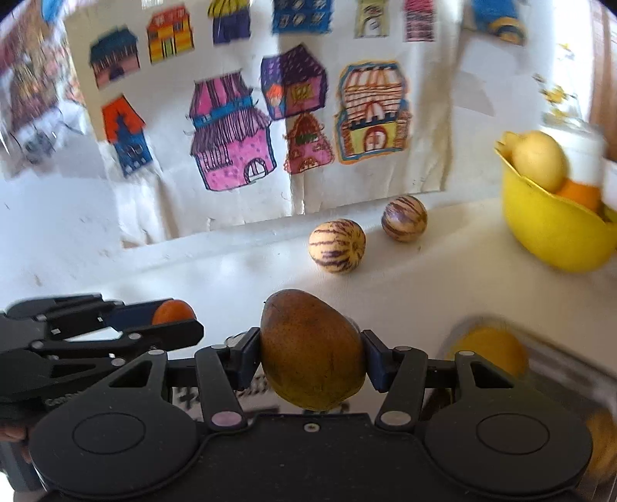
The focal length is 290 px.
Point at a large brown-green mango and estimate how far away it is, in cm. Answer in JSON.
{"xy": [312, 350], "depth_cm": 11.3}
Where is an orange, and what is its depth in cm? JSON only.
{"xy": [172, 311], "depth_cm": 17.2}
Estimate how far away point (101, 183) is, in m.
0.23
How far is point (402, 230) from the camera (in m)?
0.28
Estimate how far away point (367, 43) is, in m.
0.20
